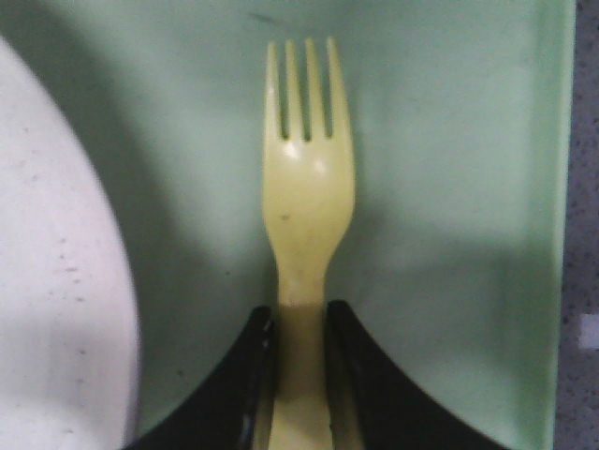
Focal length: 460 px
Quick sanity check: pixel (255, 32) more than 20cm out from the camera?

No.

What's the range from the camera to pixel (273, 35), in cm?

~12.5cm.

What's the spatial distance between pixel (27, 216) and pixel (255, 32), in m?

~0.074m.

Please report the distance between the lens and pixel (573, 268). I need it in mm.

~145mm.

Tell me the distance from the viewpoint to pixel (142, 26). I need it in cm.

~12.0cm.

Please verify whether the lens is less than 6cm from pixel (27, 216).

No.

